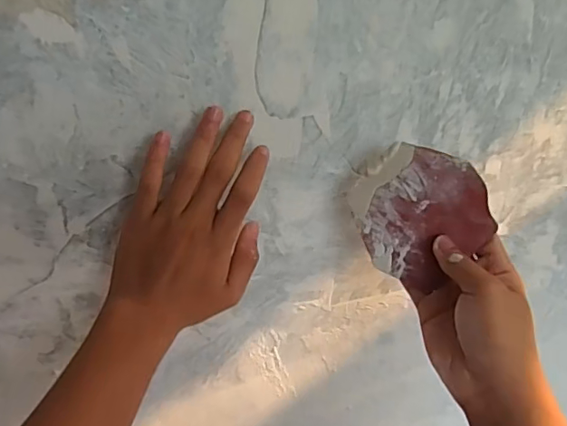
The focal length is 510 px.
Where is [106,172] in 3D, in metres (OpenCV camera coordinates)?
(-0.129, -0.029, 0.374)

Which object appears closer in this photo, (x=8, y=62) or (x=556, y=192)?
(x=8, y=62)

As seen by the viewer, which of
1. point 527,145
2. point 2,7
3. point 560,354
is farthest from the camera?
point 560,354

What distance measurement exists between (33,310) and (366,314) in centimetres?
29.3

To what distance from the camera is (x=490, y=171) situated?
470 mm

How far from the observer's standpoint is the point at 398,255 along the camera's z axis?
39.4cm

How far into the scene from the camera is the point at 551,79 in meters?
0.449

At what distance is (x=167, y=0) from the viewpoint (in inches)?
13.45

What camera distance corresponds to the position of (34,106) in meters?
0.345

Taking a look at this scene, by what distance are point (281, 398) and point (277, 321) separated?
0.093 meters

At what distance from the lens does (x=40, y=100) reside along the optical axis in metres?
0.345

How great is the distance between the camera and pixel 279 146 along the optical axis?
40.5 centimetres

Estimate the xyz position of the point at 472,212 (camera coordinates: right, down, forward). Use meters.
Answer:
(0.136, 0.000, 0.372)

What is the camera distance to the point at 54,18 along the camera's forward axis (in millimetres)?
327

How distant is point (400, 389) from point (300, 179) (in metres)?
0.270

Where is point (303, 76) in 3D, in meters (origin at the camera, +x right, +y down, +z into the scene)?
(0.015, -0.103, 0.388)

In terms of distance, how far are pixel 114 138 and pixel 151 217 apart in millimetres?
65

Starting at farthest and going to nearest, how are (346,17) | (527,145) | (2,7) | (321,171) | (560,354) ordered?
(560,354) > (527,145) > (321,171) > (346,17) > (2,7)

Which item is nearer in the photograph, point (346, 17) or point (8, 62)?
point (8, 62)

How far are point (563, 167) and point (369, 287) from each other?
218 millimetres

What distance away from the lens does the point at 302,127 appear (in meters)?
0.403

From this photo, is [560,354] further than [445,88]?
Yes

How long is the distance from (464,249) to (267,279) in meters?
0.167
